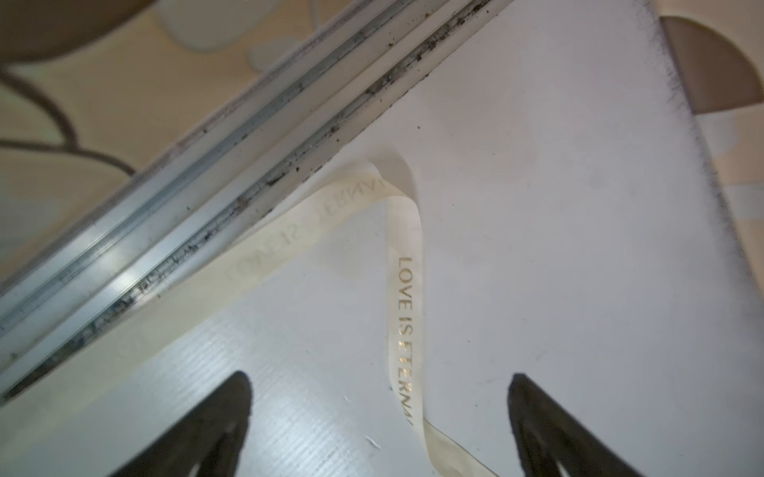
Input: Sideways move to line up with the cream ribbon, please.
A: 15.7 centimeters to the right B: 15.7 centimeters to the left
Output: B
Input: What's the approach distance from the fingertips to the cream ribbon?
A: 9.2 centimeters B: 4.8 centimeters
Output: B
